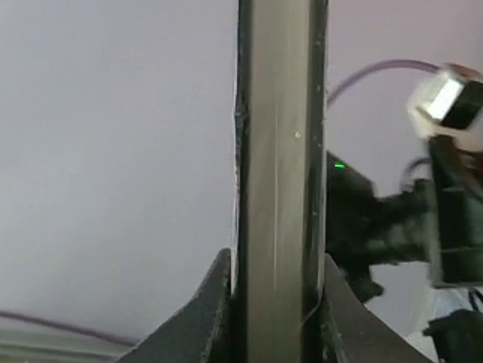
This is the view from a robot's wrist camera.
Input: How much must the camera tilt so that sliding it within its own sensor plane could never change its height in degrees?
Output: 80°.
